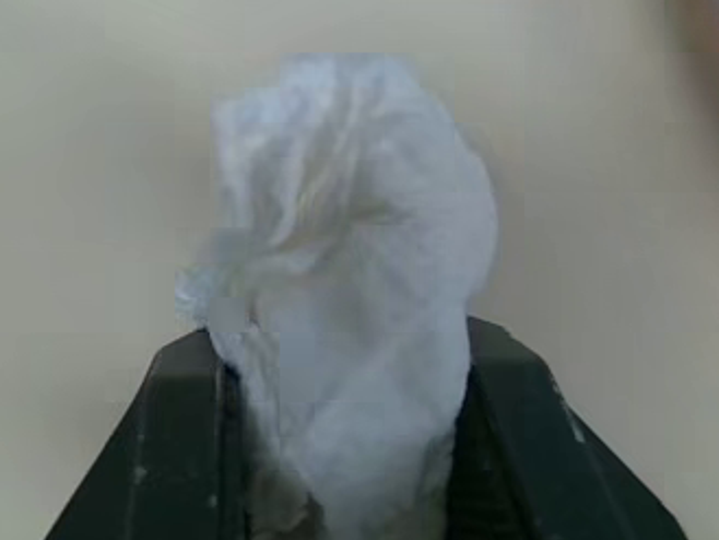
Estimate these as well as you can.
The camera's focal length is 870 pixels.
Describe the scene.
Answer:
A crumpled white wad, which looks like tissue or cloth, sits between two dark gripper jaws. The background is a plain, blurry beige surface.
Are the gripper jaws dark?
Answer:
Yes, both jaws are dark.
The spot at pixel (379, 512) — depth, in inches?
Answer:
2.8 in
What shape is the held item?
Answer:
It is an irregular, crumpled wad with a rounded top.
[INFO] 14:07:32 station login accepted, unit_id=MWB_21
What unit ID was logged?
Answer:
The logged unit ID is MWB_21.
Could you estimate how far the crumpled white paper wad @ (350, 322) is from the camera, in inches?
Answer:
2.9 in
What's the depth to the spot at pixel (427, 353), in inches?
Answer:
2.9 in
